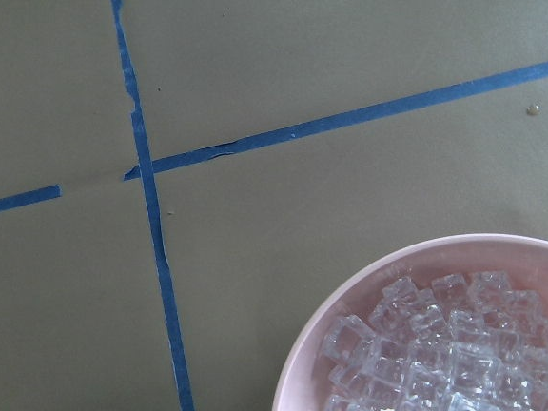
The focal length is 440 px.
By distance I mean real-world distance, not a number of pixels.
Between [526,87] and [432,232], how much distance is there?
0.119m

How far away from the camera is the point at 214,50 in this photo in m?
0.338

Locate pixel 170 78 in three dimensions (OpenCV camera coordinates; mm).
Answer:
(-80, -98, 340)

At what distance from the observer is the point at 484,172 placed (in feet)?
0.995

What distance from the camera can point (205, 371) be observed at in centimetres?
31.6

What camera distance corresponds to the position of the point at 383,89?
31.8cm

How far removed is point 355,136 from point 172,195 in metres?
0.142

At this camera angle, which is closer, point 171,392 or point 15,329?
point 171,392

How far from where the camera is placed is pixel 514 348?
251 millimetres

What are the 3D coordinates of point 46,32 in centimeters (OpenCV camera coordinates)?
(-18.6, -14.1, 35.9)

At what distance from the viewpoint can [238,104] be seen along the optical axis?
13.05 inches

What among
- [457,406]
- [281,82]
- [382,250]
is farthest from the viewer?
[281,82]

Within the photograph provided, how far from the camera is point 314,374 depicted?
0.869 feet

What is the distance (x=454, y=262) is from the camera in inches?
9.69

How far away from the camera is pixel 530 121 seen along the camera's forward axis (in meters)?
0.303

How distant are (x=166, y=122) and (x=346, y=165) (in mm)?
140

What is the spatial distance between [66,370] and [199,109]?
0.223m

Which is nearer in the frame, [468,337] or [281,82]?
[468,337]

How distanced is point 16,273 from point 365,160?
283 mm

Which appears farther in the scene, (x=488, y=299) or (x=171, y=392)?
(x=171, y=392)

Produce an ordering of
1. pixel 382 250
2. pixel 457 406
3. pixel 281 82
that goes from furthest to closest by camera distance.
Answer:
1. pixel 281 82
2. pixel 382 250
3. pixel 457 406

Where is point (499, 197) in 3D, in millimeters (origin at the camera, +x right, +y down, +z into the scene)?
(153, -5, 301)

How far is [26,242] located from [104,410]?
14.3 centimetres
